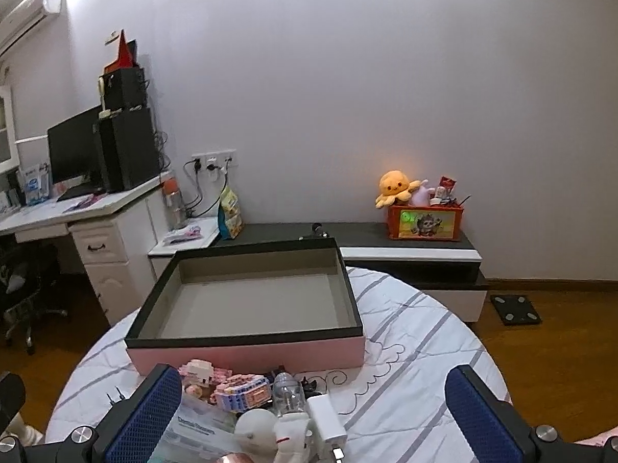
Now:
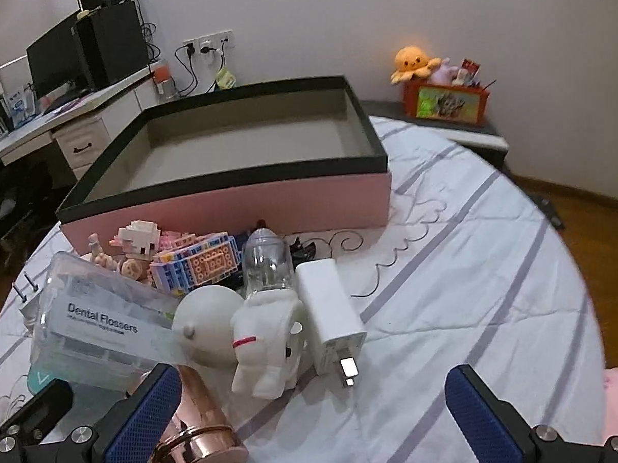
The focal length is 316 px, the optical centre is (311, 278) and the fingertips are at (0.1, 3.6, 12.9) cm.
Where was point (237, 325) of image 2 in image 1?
[277, 432]
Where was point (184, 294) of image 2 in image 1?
[241, 413]
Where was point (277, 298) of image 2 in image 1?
[298, 418]
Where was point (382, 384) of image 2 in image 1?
out of view
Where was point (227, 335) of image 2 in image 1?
[272, 436]
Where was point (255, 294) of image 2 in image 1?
[284, 415]
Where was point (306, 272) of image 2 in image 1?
[312, 402]
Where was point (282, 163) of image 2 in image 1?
[294, 332]
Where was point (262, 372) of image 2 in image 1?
[291, 456]
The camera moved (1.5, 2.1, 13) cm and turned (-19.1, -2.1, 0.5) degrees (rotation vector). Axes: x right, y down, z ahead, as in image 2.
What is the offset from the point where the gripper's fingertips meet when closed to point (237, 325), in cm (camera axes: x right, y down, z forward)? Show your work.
Match in image 1: (277, 432)
Lens distortion: large, but it mostly cancels out here
With the camera's turn undone = (277, 432) rotated by (19.1, 2.1, -0.5) degrees = (292, 316)
Parallax in x = 292 − 237 = 55 px
Pixels from centre = 292 − 311 = -19 px
Depth = (focal length × move right − pixels from centre × move ahead) / parallax = (316 × 1.5 − (-19) × 13) / 55 = (474 − (-247)) / 55 = 721 / 55 = 13.1 cm
Right of the camera = (x − centre x) × depth / focal length = (237 − 311) × 13.1 / 316 = -3.1 cm
Down from the camera = (y − centre y) × depth / focal length = (325 − 278) × 13.1 / 316 = 1.9 cm
From the fingertips = (right, down, depth) − fingertips = (-3.1, 1.9, 13.1) − (0.1, 3.6, 12.9) = (-3.2, -1.7, 0.2) cm
Between the fingers? maybe
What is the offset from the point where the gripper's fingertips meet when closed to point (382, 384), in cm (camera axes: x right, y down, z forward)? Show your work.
Match in image 1: out of view, so can't triangulate
Depth by eye ≈ 15.6 cm
Right of the camera ≈ 3.7 cm
Down from the camera ≈ 5.6 cm
From the fingertips = (right, down, depth) − fingertips = (3.7, 5.6, 15.6) − (0.1, 3.6, 12.9) = (3.6, 2.0, 2.7) cm
Between the fingers? no
